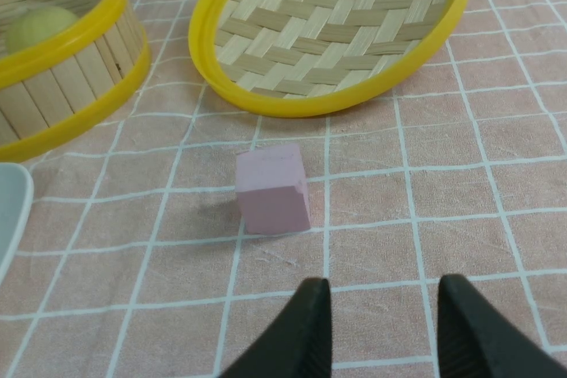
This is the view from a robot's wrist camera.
The pink cube at (271, 184) measures 3.5 cm across.
Measured from the camera, the pink cube at (271, 184) is 26.3 cm away.
